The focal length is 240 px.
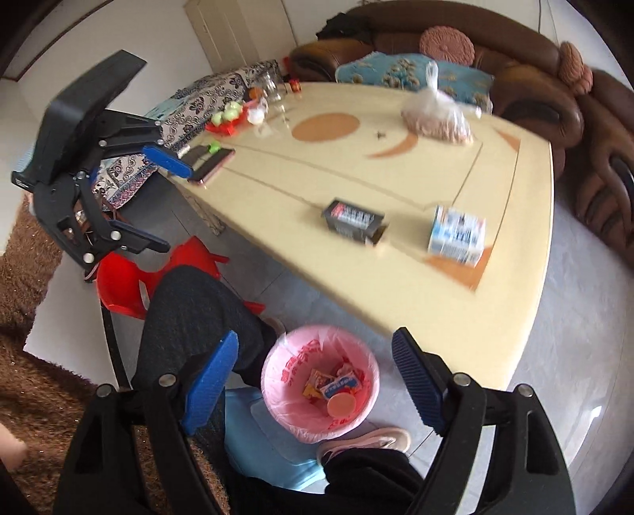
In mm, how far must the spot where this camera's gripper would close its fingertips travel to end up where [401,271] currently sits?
254

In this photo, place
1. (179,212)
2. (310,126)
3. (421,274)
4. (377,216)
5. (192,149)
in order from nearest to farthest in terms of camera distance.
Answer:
1. (421,274)
2. (377,216)
3. (310,126)
4. (192,149)
5. (179,212)

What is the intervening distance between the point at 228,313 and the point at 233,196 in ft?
0.895

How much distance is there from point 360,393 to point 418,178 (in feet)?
1.799

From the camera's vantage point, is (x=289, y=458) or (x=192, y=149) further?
(x=192, y=149)

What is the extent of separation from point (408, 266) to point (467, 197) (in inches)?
7.96

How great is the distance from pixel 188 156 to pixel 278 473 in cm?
103.2

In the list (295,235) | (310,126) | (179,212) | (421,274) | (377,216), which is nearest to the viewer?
(421,274)

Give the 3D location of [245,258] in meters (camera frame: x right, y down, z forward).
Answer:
(-0.309, -0.041, 1.068)

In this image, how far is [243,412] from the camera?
0.508 meters

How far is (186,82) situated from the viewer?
2.308 meters

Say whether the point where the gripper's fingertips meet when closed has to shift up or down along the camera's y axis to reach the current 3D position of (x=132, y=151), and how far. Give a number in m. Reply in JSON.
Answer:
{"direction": "up", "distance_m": 0.142}

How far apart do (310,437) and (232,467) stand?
19.5 centimetres

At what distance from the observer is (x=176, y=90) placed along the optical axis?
228.8 cm

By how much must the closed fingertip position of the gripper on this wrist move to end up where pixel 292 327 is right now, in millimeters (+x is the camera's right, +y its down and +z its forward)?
(-77, 178, 714)

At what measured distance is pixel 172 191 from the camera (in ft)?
5.408

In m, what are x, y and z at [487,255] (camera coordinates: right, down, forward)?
(0.278, -0.018, 0.317)

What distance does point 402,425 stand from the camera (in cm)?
58.0

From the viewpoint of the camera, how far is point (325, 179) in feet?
1.616

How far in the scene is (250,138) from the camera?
70.4 centimetres

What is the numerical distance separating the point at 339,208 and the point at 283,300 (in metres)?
0.578

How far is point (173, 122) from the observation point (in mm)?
1383

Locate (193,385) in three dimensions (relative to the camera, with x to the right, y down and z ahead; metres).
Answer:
(-0.048, 0.047, 0.079)

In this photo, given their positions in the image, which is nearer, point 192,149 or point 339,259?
point 339,259

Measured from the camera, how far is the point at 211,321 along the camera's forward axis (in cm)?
44.4

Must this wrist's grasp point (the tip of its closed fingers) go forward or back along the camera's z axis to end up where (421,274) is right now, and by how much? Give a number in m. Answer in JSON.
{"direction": "forward", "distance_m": 0.206}

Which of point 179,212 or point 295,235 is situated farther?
point 179,212
